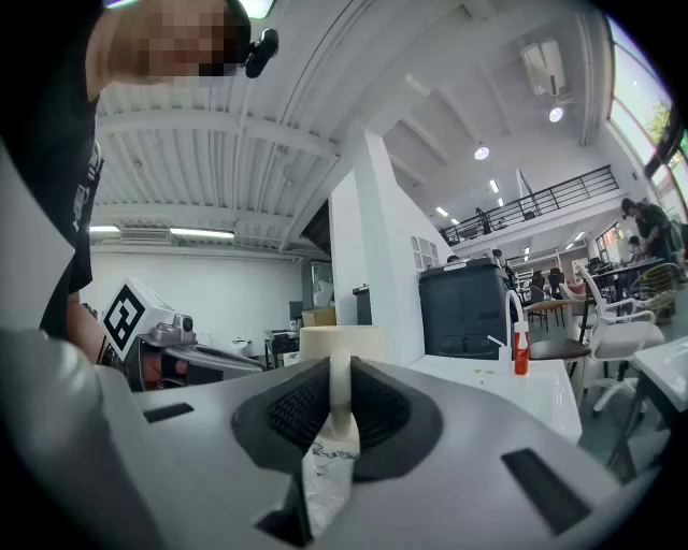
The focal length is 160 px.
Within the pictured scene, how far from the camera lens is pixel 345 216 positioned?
2008 mm

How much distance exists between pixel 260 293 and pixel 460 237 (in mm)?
6746

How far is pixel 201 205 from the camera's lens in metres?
2.01

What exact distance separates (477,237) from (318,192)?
18.106ft

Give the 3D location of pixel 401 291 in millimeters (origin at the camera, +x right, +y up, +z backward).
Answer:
(319, -85, -870)

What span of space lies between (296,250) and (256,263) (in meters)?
1.10

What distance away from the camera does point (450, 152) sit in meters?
3.79

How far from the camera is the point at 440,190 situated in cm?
503.3

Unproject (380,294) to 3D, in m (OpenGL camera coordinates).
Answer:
(0.210, -0.108, -0.931)

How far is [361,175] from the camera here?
1093mm

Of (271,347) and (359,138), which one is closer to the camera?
(359,138)

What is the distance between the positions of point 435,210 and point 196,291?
317.24 inches

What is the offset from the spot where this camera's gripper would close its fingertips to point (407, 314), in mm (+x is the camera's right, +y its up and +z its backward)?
(366, -160, -760)

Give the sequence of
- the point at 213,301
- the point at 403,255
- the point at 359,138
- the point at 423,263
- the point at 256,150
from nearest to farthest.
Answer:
the point at 403,255
the point at 359,138
the point at 256,150
the point at 423,263
the point at 213,301

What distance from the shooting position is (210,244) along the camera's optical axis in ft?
10.52

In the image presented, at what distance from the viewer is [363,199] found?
107.1 centimetres

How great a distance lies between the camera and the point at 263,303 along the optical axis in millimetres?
3734

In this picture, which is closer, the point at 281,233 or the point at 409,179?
the point at 281,233

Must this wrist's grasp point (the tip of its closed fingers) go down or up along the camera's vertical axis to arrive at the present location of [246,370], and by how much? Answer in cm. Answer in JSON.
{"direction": "down", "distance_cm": 4.0}

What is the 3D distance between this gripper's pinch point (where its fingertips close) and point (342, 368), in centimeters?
1.9

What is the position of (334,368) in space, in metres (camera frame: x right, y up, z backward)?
(-0.007, -0.070, -0.113)

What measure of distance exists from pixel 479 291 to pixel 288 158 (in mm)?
2218

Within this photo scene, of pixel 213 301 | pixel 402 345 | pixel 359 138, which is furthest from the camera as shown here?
pixel 213 301

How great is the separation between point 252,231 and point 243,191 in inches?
50.98

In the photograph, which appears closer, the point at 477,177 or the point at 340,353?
the point at 340,353

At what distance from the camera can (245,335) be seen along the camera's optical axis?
10.975 ft

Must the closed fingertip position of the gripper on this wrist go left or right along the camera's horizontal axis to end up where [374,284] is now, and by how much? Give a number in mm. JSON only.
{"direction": "right", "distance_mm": 193}
